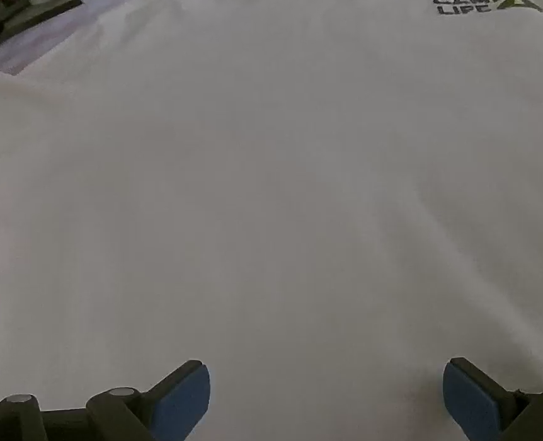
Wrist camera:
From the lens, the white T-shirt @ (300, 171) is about 0.230 m away.
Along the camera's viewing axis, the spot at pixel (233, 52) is 0.315 m out.
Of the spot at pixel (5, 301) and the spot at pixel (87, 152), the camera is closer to the spot at pixel (5, 301).
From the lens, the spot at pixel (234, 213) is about 0.226 m away.
